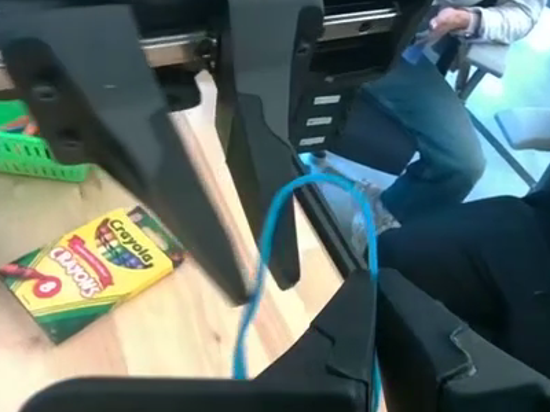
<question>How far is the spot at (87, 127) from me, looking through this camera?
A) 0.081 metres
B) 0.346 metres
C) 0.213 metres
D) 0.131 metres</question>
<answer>D</answer>
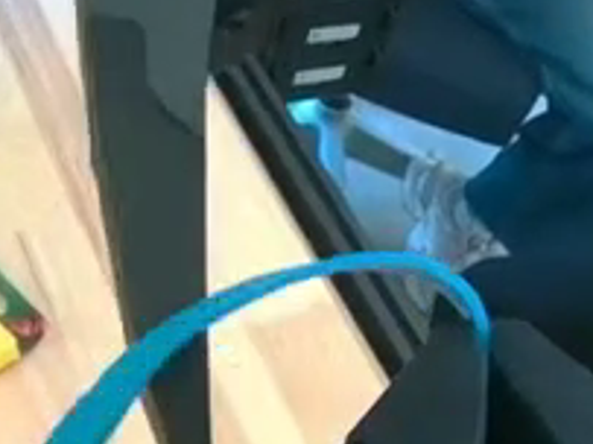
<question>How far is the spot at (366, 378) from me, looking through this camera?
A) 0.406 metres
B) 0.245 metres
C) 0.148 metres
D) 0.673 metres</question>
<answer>A</answer>
